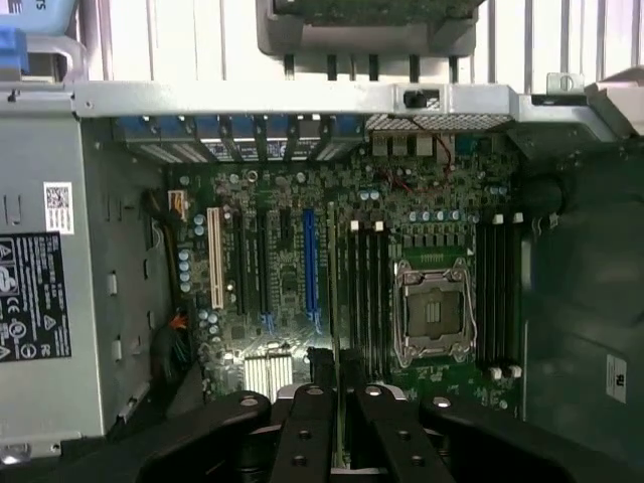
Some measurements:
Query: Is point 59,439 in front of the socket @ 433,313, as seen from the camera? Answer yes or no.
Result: Yes
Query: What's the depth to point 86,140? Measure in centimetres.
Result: Approximately 19.9 cm.
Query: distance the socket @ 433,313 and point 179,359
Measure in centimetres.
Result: 23.1 cm or so.
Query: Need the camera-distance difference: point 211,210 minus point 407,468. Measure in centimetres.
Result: About 26.2 cm further away.
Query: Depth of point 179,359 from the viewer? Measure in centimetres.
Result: It's about 32.2 cm away.
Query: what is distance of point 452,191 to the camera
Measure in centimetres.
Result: 37.4 cm, roughly.
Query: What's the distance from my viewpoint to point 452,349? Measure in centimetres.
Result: It's roughly 38.0 cm from the lens.
